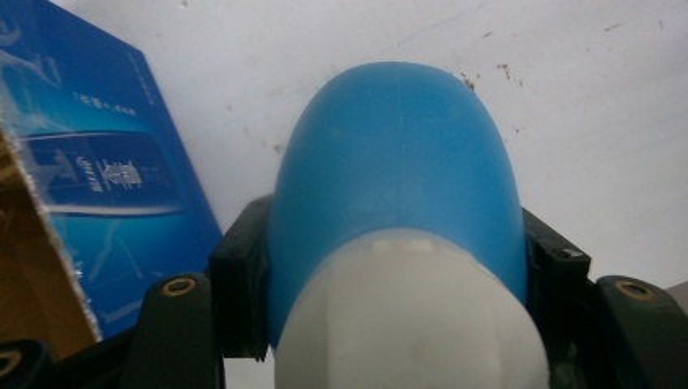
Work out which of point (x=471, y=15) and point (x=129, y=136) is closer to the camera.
Point (x=129, y=136) is nearer the lens.
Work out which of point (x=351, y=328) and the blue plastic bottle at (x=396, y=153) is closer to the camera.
Point (x=351, y=328) is nearer the lens.
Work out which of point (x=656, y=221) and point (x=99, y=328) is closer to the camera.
Point (x=99, y=328) is nearer the lens.
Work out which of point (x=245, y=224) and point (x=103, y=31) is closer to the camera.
Point (x=245, y=224) is nearer the lens.
